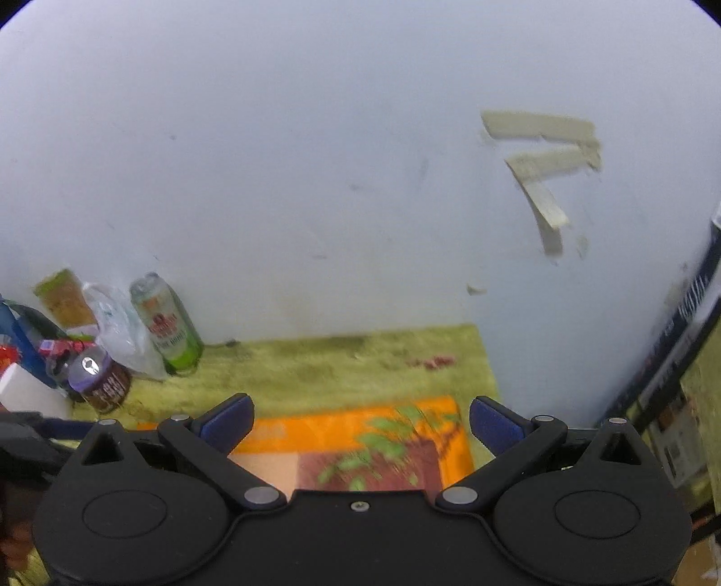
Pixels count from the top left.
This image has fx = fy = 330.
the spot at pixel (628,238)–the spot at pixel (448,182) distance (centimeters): 32.7
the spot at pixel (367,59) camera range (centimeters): 29.0
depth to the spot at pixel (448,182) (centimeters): 38.1
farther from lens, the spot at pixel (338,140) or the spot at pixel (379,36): spot at pixel (338,140)
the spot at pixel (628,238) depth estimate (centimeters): 40.8
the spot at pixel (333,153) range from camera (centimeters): 36.2
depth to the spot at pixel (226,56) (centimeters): 27.8
